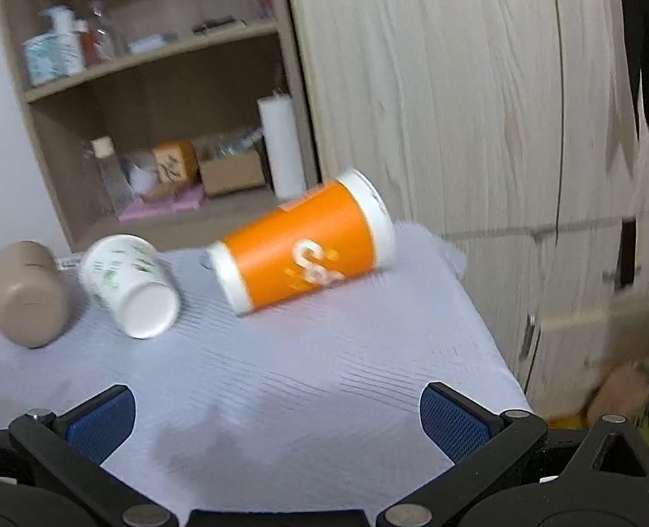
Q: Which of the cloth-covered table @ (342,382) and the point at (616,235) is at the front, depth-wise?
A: cloth-covered table @ (342,382)
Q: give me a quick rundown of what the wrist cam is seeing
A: The open gripper is over a surface covered with a pale cloth, with three cups lying or tipped on it: a brown one, a white one with a green print and a larger orange and white one. Behind it are light wood-look cabinet doors and open shelves holding bottles, small boxes and a white roll.
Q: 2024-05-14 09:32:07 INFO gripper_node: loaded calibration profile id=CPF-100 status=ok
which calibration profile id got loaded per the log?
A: The log shows calibration profile CPF-100 was loaded.
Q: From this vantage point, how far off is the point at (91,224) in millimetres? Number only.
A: 822
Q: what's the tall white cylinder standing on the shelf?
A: Looks like a paper towel roll
